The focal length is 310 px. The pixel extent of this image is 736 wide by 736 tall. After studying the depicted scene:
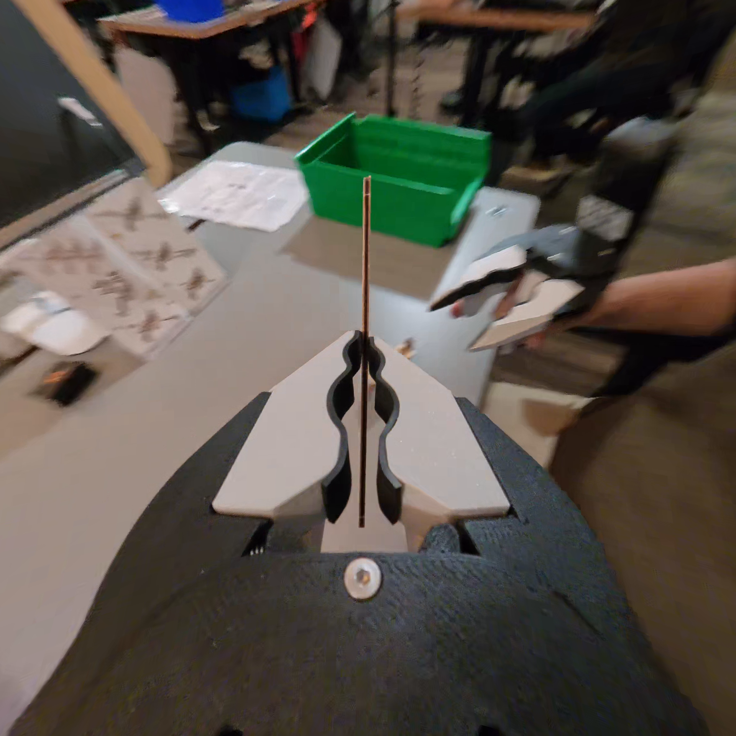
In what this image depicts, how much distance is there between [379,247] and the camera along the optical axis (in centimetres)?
55.0

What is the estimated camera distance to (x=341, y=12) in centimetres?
253.1

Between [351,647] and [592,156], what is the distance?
2.52 meters

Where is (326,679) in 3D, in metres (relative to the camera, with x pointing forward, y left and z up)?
(0.040, 0.005, -0.041)

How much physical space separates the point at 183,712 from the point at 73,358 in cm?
54.5

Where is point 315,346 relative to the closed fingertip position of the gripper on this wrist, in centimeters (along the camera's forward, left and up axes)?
(27.7, 7.3, 1.6)

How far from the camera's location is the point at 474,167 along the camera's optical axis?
0.59 meters

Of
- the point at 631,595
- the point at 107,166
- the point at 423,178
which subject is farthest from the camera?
the point at 423,178

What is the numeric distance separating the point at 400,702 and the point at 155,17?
9.815ft

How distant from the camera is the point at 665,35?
50.83 inches

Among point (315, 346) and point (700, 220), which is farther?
point (700, 220)

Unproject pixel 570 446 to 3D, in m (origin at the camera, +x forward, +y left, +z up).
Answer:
(0.357, -0.235, -0.090)

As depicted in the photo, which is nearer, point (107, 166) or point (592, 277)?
point (592, 277)

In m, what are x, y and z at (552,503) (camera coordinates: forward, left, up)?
(0.066, -0.039, -0.029)

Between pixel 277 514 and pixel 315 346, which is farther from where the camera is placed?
pixel 315 346

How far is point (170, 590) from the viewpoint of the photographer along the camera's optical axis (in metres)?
0.05

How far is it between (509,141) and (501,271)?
2.68 m

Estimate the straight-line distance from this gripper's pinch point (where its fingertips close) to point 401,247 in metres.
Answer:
0.45

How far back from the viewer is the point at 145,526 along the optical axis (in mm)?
61

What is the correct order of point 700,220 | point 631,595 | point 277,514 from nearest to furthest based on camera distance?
point 277,514 → point 631,595 → point 700,220

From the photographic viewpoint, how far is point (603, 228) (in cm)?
26.3

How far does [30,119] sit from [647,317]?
0.71 m

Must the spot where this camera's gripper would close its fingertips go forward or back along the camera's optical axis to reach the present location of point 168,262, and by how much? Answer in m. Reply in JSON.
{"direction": "forward", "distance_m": 0.279}

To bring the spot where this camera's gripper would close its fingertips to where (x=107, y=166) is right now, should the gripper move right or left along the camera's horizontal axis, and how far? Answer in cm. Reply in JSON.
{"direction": "left", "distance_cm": 32.2}

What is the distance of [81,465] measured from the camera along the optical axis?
341 millimetres

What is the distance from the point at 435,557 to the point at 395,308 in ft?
1.42

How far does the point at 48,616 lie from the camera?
0.27 metres
